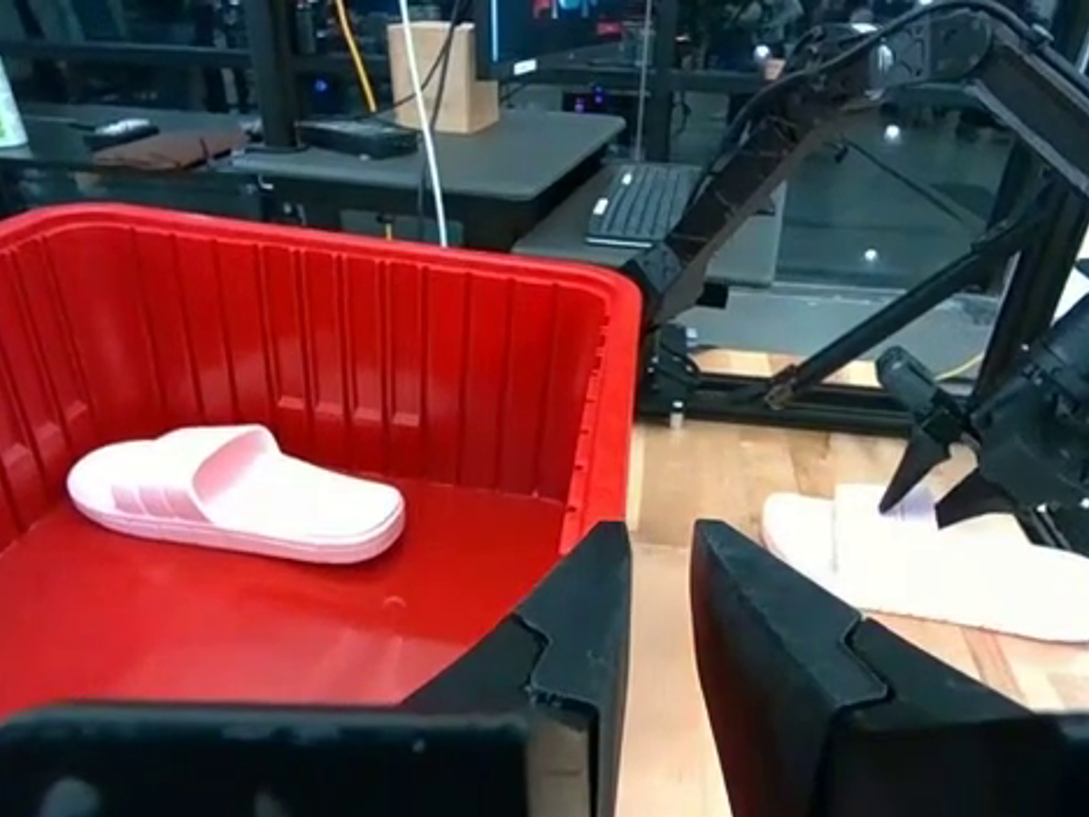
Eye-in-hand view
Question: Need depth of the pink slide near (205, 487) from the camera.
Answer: 21.4 inches

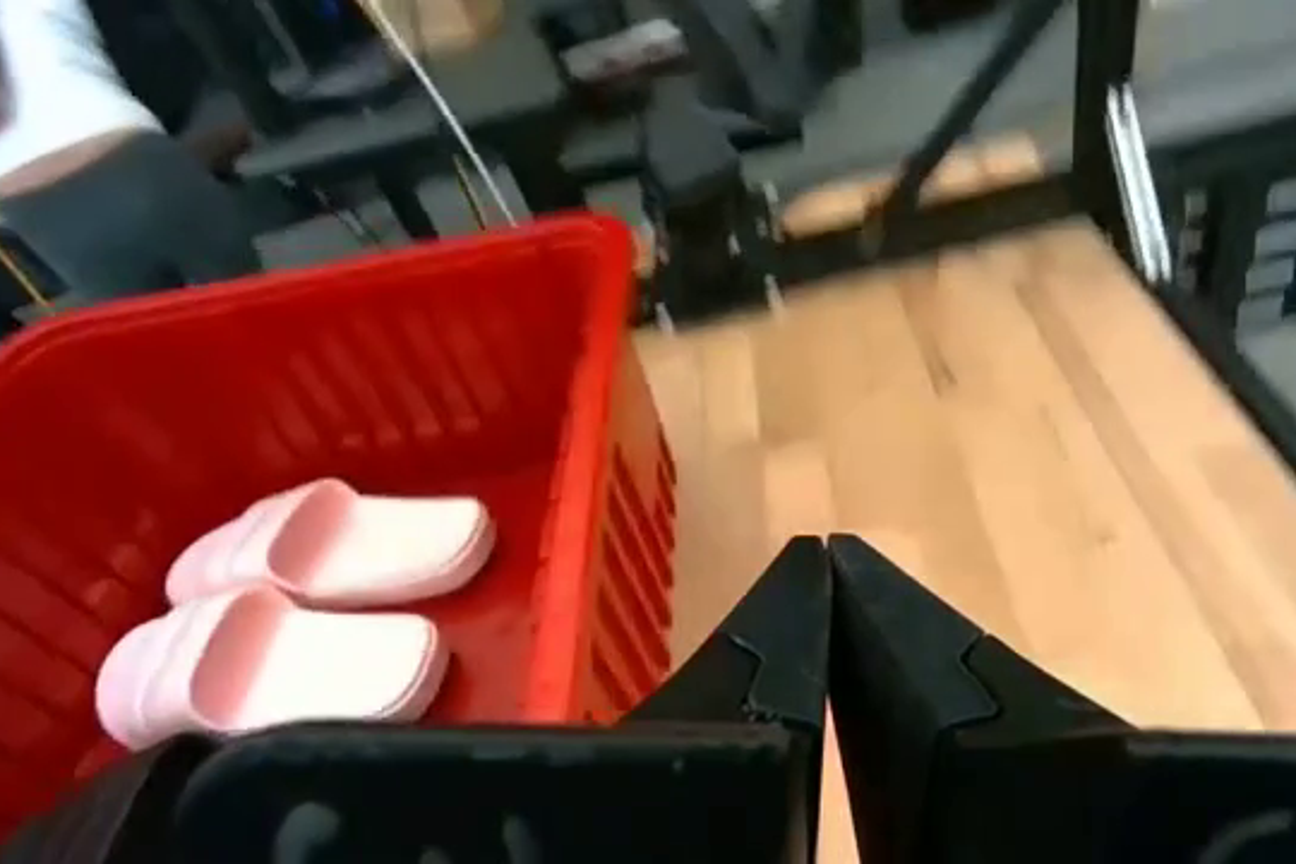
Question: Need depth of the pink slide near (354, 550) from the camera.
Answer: 22.3 inches

